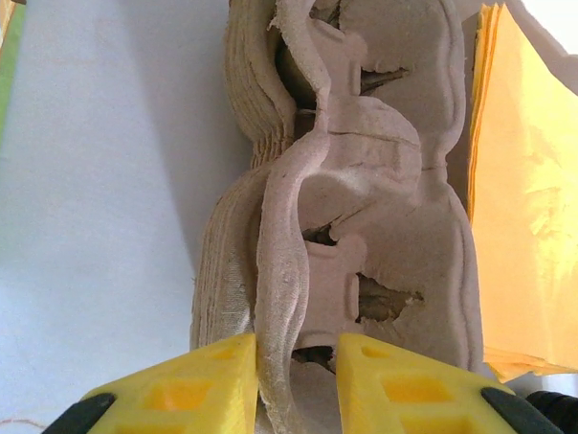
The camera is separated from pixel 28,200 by 5.8 inches.
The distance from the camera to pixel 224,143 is 7.6 inches.
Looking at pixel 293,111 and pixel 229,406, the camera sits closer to pixel 229,406.
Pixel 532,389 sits 11.1 inches from the camera.
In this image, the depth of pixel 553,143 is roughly 9.7 inches.
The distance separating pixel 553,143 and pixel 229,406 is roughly 10.8 inches.
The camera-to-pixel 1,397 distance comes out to 5.4 inches.
